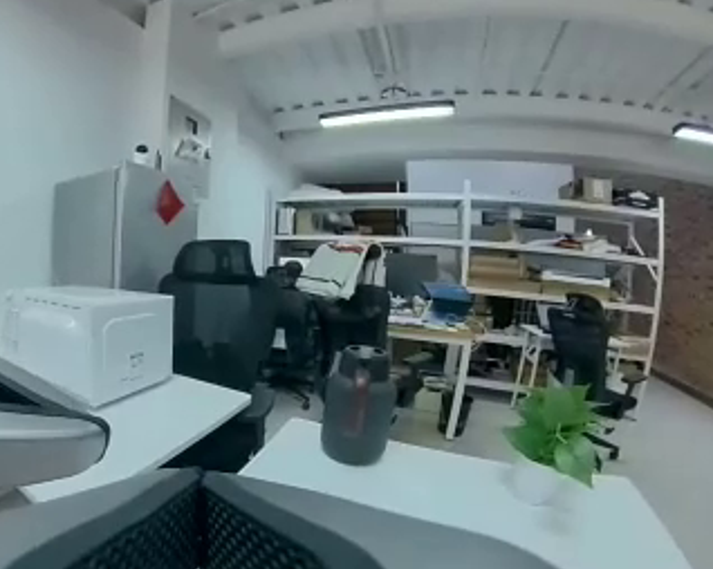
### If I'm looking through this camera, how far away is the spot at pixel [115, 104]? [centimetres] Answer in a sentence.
The distance between the lens and the spot at pixel [115, 104] is 150.0 centimetres.

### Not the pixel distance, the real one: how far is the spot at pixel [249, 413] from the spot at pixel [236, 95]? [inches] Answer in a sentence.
The distance separating the spot at pixel [249, 413] and the spot at pixel [236, 95] is roughly 103.3 inches.

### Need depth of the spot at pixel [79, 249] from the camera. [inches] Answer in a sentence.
Measured from the camera, the spot at pixel [79, 249] is 43.9 inches away.

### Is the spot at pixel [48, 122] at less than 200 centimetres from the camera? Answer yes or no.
Yes.

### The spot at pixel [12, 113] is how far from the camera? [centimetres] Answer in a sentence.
The camera is separated from the spot at pixel [12, 113] by 88.6 centimetres.

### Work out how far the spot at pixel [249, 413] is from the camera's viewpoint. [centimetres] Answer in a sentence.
From where the picture was taken, the spot at pixel [249, 413] is about 84.2 centimetres away.

